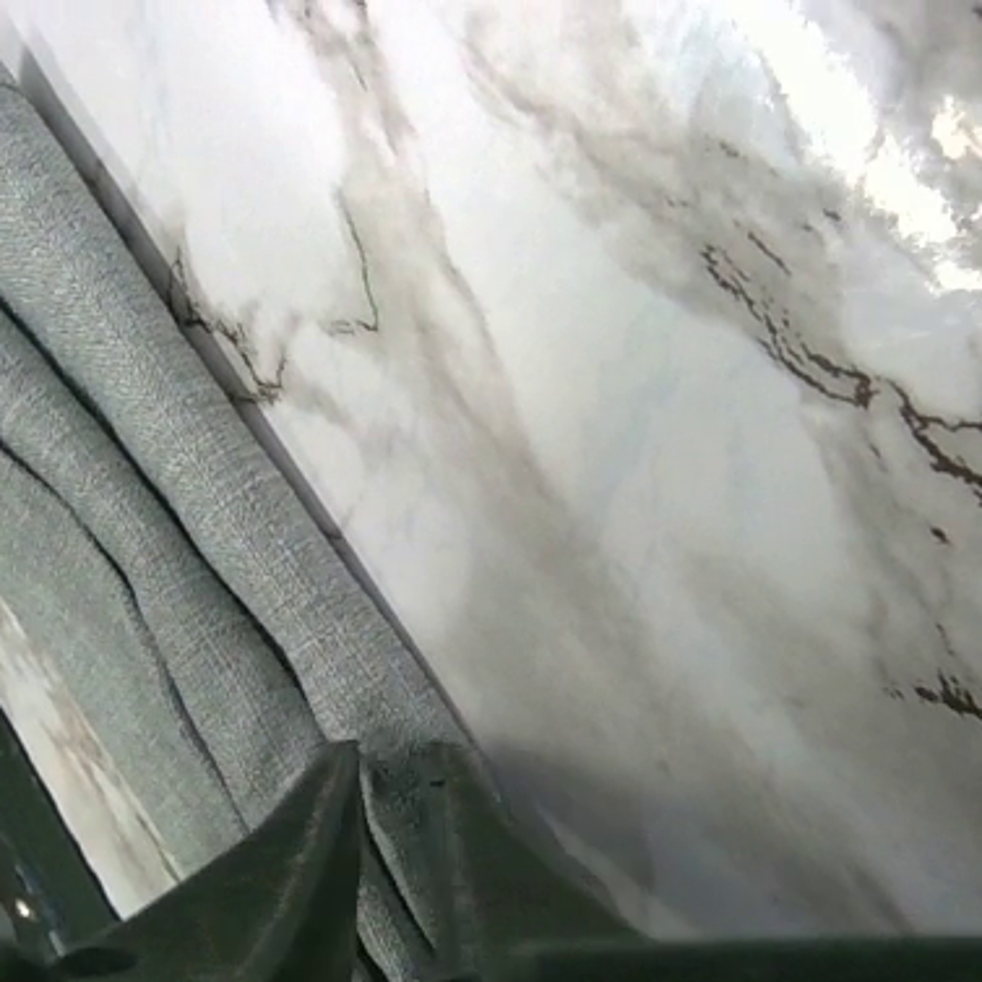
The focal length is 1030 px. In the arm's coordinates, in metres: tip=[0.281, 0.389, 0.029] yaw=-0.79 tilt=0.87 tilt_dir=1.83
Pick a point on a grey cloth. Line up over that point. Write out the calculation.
Grey cloth: at (74, 436)
Going straight down, the gripper lands at: (395, 765)
Error right in the image ≈ -0.071 m
Error up in the image ≈ 0.036 m
Image right, in the arm's axes = (cos(yaw), sin(yaw)) = (cos(-0.79), sin(-0.79)) = (0.704, -0.710)
Image up, in the arm's axes = (-sin(yaw), cos(yaw)) = (0.710, 0.704)
Move = error right · image right + error up · image up = -0.071 · (0.704, -0.710) + 0.036 · (0.710, 0.704) = (-0.024, 0.076) m
Goal = tip + move = (0.281, 0.389) + (-0.024, 0.076) = (0.257, 0.465) m
Distance to move = √((-0.024)² + 0.076²) = 0.080 m
Lined up to begin with (within 0.02 m)? 0.080 ≥ 0.02, so no
